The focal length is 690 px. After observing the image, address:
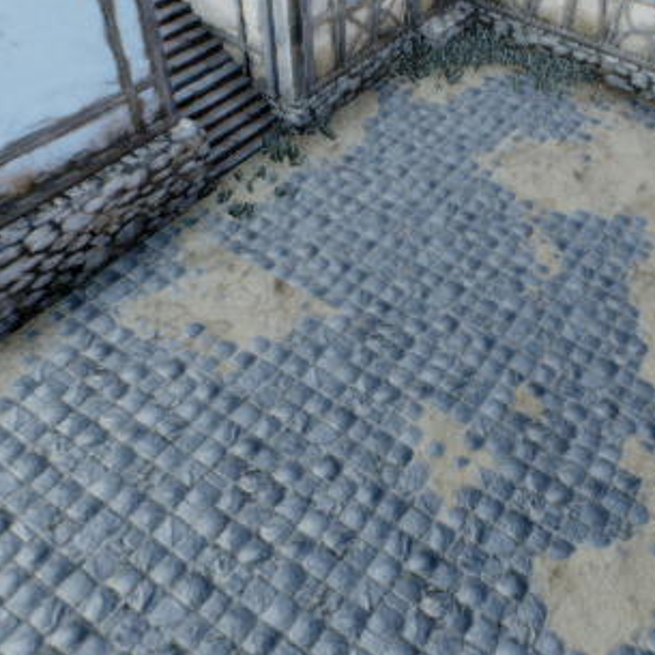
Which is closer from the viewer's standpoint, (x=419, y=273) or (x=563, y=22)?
(x=419, y=273)

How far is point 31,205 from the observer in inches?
298

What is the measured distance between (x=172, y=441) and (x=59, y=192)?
2.94 metres

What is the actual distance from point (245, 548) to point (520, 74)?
892cm

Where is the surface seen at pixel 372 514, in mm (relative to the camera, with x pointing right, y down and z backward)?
(468, 1701, -6377)

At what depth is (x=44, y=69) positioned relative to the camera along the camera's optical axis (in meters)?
6.98

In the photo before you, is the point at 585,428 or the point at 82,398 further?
the point at 82,398

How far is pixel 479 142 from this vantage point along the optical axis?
9968mm

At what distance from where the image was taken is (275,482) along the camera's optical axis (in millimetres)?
6642

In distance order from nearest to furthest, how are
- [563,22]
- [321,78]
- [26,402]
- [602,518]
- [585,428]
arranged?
[602,518]
[585,428]
[26,402]
[321,78]
[563,22]

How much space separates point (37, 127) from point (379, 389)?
13.9 ft

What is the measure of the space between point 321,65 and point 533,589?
297 inches

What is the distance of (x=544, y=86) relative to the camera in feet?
35.4

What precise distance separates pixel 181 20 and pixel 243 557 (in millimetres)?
7304

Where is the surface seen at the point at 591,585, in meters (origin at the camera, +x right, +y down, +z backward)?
(2.35, 2.27, -5.82)

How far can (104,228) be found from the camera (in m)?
8.17

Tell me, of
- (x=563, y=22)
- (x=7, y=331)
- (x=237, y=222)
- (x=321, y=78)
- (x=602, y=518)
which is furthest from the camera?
(x=563, y=22)

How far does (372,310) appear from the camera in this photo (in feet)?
26.1

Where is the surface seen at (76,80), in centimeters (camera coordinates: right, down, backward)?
(-241, -248, -730)

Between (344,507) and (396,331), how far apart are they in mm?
2148

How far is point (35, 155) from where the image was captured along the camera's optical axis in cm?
738

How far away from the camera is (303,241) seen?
8691mm

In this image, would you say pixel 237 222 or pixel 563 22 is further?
pixel 563 22
